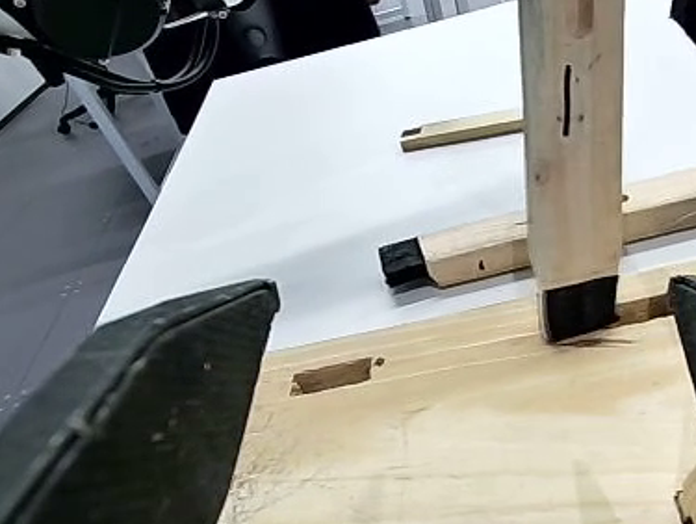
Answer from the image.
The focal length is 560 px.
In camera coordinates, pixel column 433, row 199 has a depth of 40 cm.
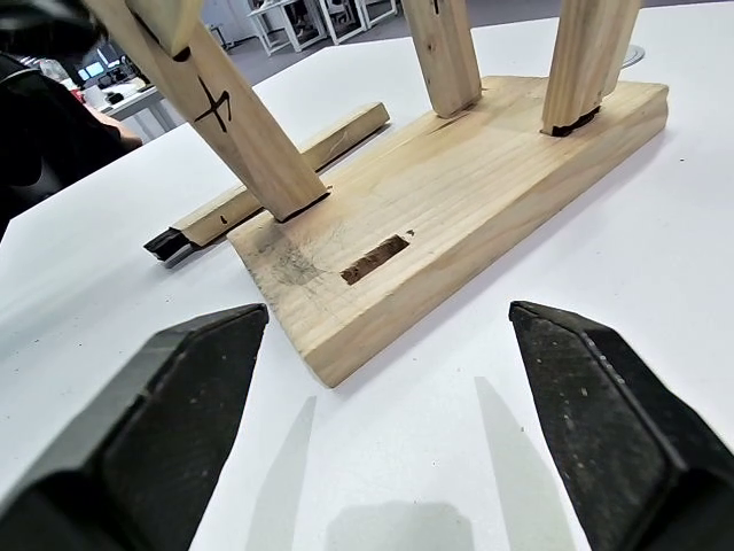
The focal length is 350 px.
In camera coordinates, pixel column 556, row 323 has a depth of 8 cm.
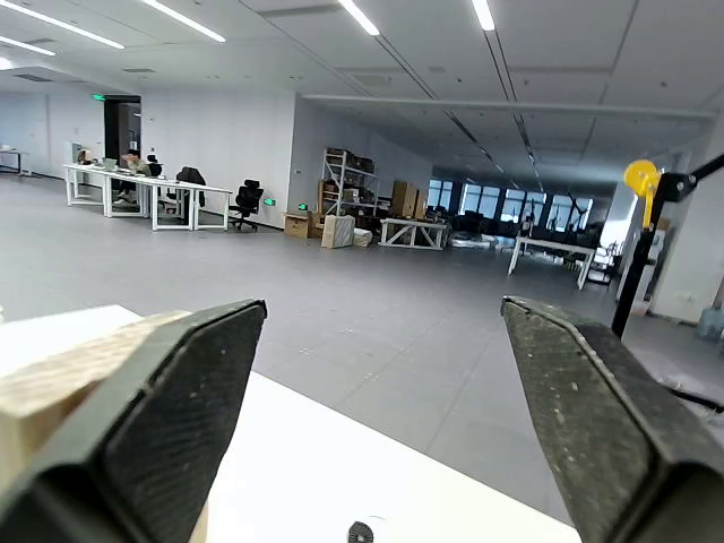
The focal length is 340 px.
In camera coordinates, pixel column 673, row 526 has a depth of 5 cm.
